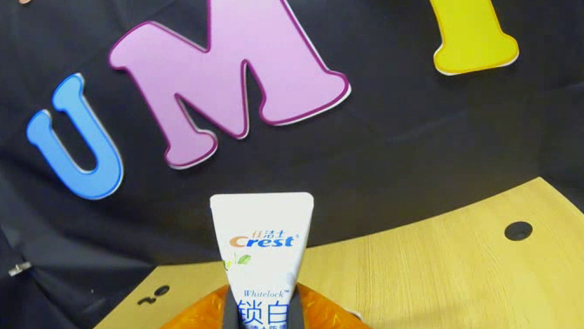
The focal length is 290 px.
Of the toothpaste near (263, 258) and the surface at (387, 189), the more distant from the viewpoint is the surface at (387, 189).
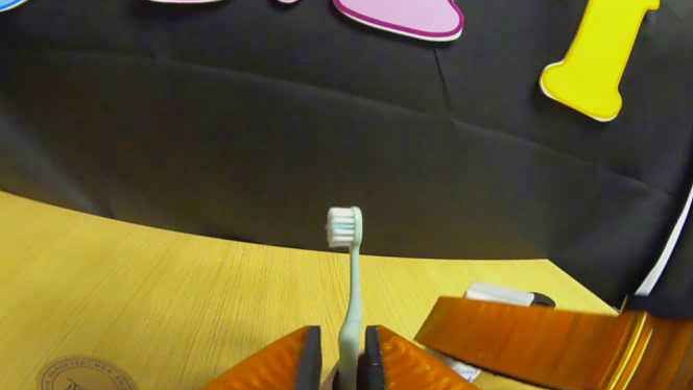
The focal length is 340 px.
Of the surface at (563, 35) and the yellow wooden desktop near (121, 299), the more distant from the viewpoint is the surface at (563, 35).
